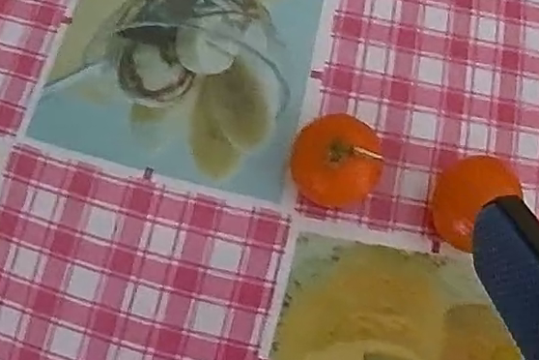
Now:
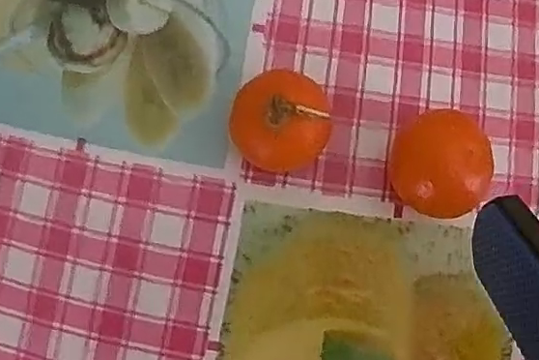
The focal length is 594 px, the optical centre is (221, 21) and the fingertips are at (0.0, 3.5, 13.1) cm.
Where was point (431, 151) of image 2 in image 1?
[468, 192]
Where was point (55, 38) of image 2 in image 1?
[125, 73]
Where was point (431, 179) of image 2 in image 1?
[468, 217]
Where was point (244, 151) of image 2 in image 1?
[301, 186]
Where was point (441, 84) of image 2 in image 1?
[478, 133]
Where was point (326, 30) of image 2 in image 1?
[378, 79]
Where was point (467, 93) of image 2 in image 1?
[501, 142]
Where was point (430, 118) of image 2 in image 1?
[467, 162]
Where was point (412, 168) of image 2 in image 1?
[451, 207]
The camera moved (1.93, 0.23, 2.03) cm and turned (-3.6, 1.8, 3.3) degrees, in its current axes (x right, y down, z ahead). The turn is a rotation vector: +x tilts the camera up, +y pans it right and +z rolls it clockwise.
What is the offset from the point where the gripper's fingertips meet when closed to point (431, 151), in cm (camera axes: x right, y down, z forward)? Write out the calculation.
Same point in image 1: (468, 192)
Lens distortion: too large to triangulate
Depth by eye ≈ 18.8 cm
Right of the camera ≈ 7.1 cm
Down from the camera ≈ 4.4 cm
Offset = (right, down, depth) - fingertips = (7.1, 4.4, 18.8) - (0.0, 3.5, 13.1) = (7.1, 0.9, 5.7) cm
Would closing now pinch that exact spot? no
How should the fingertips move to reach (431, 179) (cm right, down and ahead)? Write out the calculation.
Same point in image 1: (468, 217)
Lens distortion: too large to triangulate
Depth by eye ≈ 18.7 cm
Right of the camera ≈ 7.1 cm
Down from the camera ≈ 5.3 cm
Offset = (right, down, depth) - fingertips = (7.1, 5.3, 18.7) - (0.0, 3.5, 13.1) = (7.1, 1.8, 5.6) cm
Would closing now pinch that exact spot? no
